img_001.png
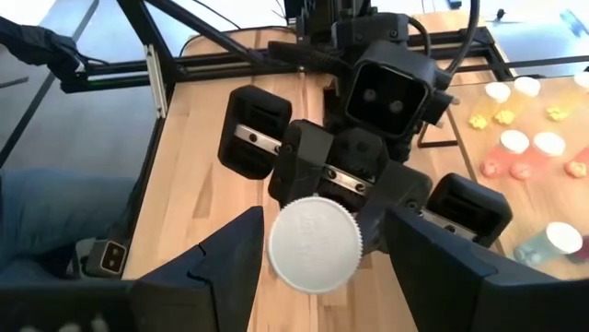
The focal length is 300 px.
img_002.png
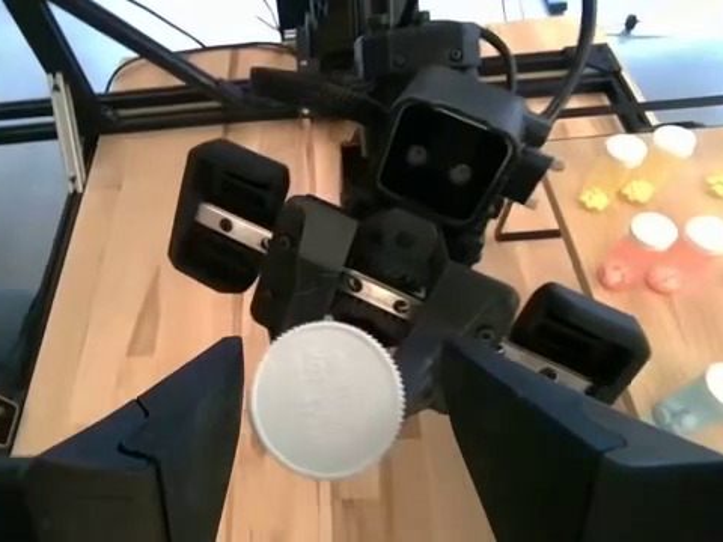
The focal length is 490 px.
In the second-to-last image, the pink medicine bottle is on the right.
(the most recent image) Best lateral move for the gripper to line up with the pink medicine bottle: right.
